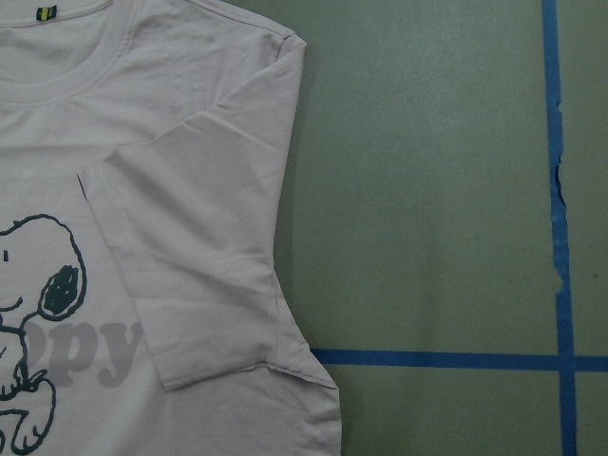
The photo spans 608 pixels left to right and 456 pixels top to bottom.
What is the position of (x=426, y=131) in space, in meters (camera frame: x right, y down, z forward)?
(0.086, -0.068, 0.313)

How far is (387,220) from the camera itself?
307mm

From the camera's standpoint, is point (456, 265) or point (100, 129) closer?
point (456, 265)

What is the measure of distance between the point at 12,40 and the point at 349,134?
0.281 metres

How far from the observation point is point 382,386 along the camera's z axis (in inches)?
11.53

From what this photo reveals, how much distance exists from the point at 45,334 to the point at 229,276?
0.464 ft

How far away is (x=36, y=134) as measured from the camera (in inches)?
13.33

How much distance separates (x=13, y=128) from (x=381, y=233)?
0.964 feet

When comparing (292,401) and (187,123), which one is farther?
(187,123)

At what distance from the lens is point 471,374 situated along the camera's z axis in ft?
0.948

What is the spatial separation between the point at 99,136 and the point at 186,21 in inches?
4.38

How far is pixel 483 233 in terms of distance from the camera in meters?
0.300

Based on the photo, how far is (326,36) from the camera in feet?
1.080

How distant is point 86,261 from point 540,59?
1.174 feet

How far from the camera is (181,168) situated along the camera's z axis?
0.324 m

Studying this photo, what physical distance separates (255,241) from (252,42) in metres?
0.152

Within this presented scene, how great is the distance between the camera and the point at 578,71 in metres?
0.308

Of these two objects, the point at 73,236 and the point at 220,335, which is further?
the point at 73,236

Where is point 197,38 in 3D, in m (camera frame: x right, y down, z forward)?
(-0.083, -0.145, 0.338)

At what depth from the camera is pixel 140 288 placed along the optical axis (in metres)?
0.313

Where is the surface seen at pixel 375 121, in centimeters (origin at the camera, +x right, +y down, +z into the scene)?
(5.1, -7.6, 31.7)
